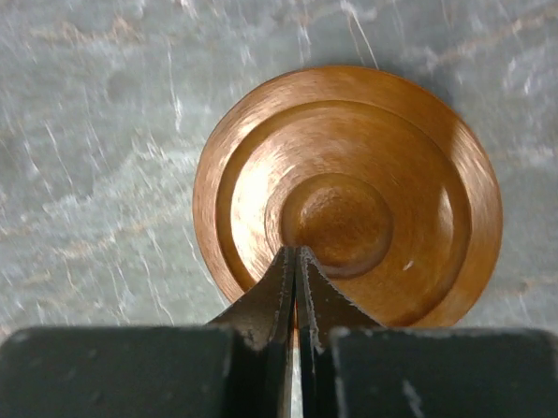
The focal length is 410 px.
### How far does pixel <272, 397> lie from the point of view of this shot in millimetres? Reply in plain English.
Depth: 55 mm.

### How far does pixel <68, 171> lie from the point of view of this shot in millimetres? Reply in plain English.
Depth: 181 mm.

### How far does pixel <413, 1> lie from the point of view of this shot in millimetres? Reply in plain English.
Depth: 123 mm.

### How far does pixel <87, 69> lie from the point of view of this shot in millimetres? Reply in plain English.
Depth: 163 mm.

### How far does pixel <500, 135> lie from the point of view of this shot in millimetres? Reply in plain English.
Depth: 127 mm.

